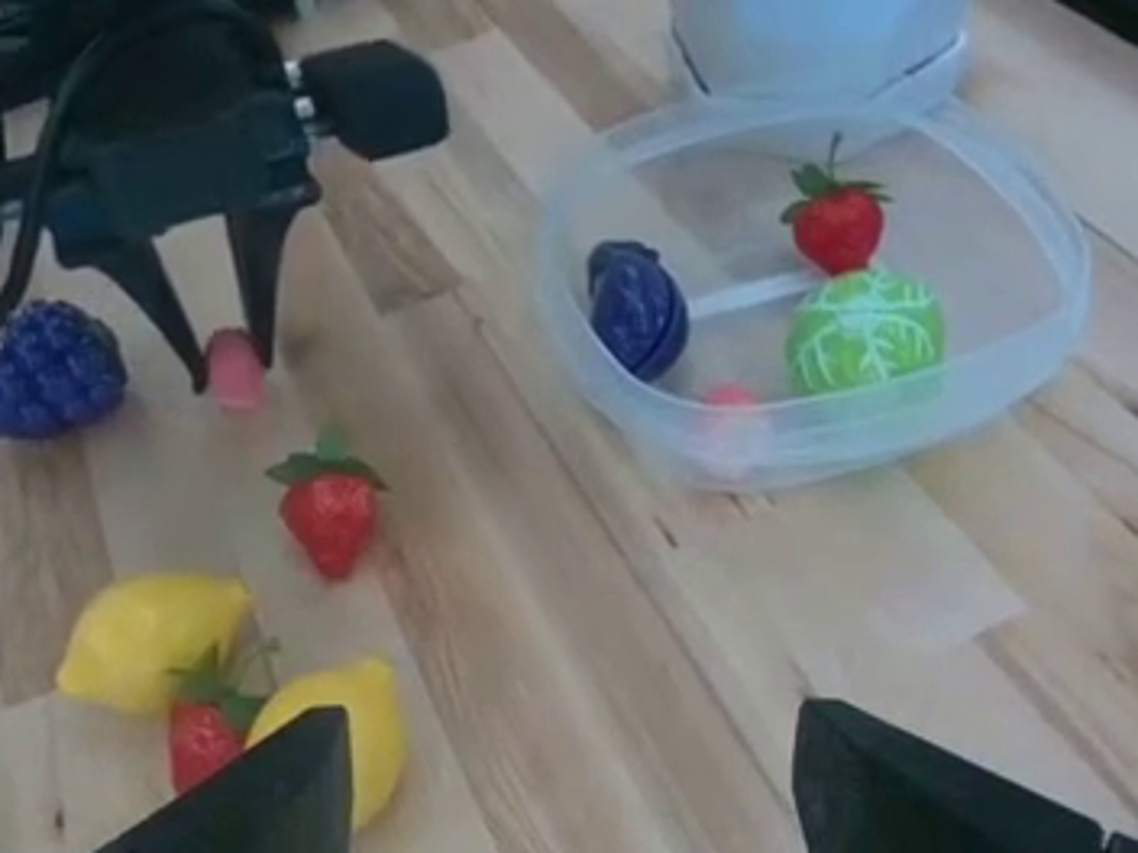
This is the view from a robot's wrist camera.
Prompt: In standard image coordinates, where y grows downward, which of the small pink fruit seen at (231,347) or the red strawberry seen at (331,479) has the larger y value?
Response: The red strawberry.

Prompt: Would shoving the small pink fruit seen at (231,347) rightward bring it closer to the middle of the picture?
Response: Yes.

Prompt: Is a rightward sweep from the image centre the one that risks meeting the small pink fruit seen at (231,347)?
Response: No.

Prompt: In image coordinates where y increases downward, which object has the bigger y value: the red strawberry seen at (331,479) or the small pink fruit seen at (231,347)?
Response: The red strawberry.

